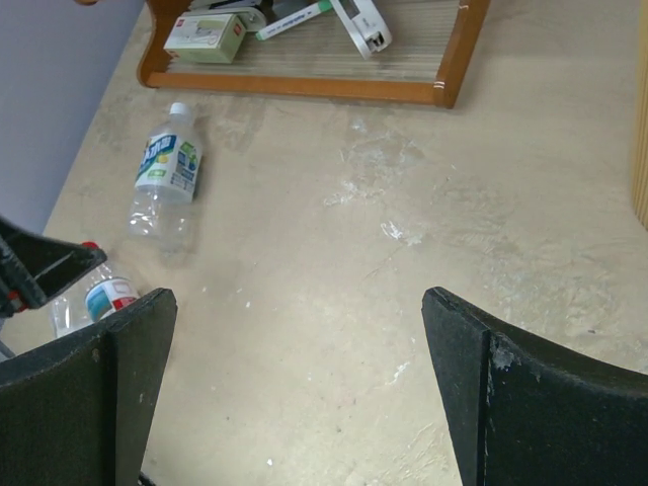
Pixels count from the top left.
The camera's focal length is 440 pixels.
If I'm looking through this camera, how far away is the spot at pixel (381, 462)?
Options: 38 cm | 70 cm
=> 38 cm
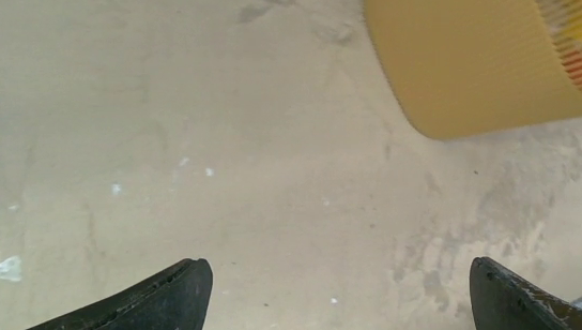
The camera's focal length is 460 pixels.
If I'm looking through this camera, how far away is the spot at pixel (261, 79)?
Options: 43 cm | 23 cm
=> 43 cm
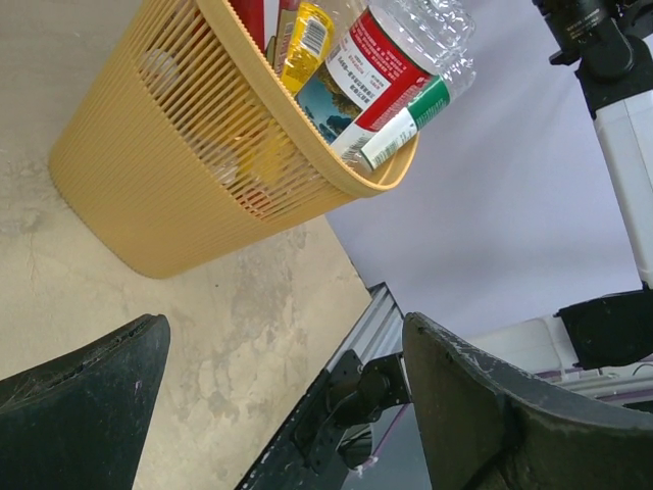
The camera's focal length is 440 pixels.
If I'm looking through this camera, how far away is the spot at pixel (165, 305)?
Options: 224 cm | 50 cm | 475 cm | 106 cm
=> 50 cm
